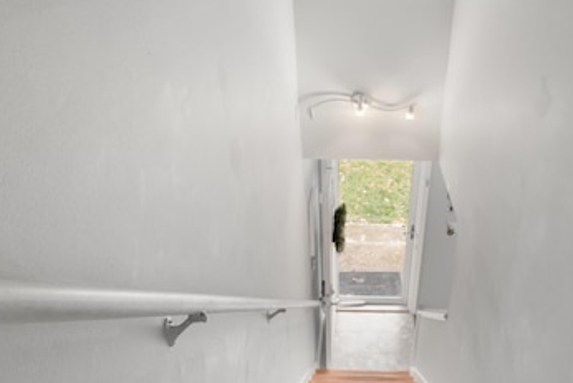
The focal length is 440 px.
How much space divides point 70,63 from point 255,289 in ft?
4.67

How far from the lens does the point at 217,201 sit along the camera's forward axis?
4.71 feet

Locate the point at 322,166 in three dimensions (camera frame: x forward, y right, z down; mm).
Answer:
(5398, 476, -300)

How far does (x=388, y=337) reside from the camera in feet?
19.5

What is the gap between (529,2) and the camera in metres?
1.47

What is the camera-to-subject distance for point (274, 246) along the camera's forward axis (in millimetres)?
2472

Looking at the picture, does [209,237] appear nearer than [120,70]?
No

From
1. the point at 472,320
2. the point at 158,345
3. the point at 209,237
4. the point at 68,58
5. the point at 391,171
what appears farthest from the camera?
the point at 391,171

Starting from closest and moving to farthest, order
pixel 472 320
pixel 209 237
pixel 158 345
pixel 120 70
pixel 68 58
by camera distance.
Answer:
pixel 68 58 < pixel 120 70 < pixel 158 345 < pixel 209 237 < pixel 472 320

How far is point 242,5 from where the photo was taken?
70.1 inches

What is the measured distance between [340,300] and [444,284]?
1.20 metres

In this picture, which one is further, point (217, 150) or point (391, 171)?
point (391, 171)

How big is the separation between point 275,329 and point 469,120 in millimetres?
1608

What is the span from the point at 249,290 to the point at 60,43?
4.36 ft

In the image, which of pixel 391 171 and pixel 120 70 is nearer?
pixel 120 70

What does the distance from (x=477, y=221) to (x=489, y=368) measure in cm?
74

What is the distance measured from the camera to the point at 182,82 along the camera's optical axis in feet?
3.83

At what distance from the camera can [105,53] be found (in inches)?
32.6

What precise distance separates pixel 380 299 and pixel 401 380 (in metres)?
2.59

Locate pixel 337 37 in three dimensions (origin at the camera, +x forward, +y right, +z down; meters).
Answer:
(3.28, 0.40, -1.15)

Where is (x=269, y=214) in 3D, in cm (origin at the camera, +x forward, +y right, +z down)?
(234, -7, 12)

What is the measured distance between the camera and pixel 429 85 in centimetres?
336

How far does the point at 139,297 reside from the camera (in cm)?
79
